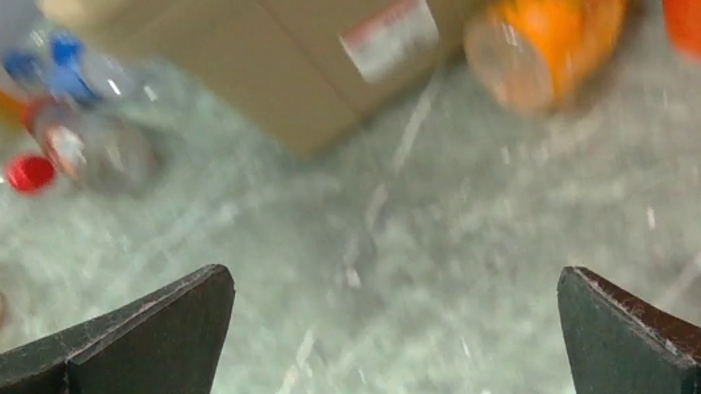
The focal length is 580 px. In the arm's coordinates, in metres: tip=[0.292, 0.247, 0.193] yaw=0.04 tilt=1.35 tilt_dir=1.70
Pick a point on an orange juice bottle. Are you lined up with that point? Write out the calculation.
Orange juice bottle: at (542, 36)
Going straight down, the gripper lands at: (537, 386)
Gap right in the picture ≈ 0.032 m
Gap up in the picture ≈ 0.161 m
Picture right, in the arm's axes = (cos(yaw), sin(yaw)) = (cos(0.04), sin(0.04)) = (0.999, 0.040)
Picture up, in the arm's axes = (-sin(yaw), cos(yaw)) = (-0.040, 0.999)
Move = gap right × picture right + gap up × picture up = 0.032 × (0.999, 0.040) + 0.161 × (-0.040, 0.999) = (0.026, 0.162) m
Target = tip + move = (0.292, 0.247) + (0.026, 0.162) = (0.318, 0.409) m
Distance to move = √(0.026² + 0.162²) = 0.164 m
Lined up (within 0.02 m)? 0.164 ≥ 0.02, so no
